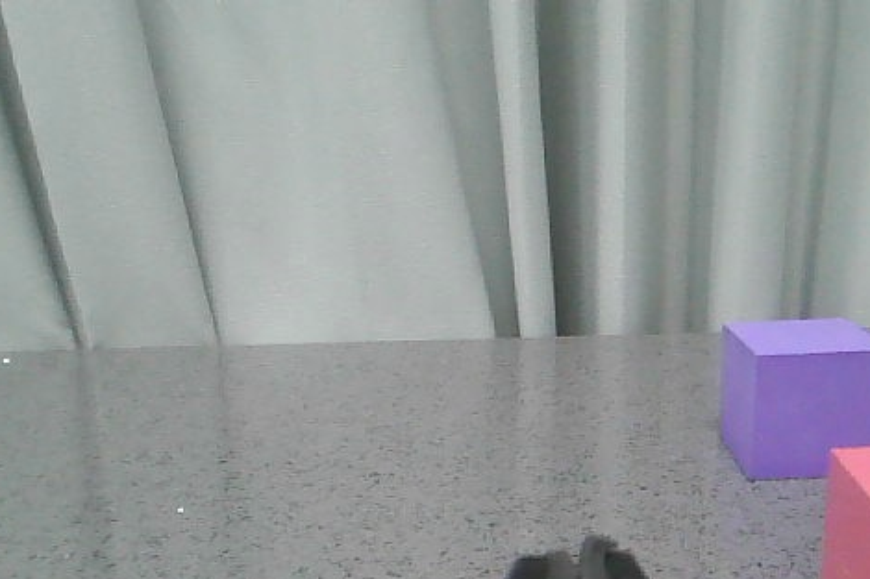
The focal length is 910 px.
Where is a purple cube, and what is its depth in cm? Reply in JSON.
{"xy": [806, 383], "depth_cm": 39.7}
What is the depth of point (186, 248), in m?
0.634
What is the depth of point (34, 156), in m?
0.612
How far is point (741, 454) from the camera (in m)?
0.426
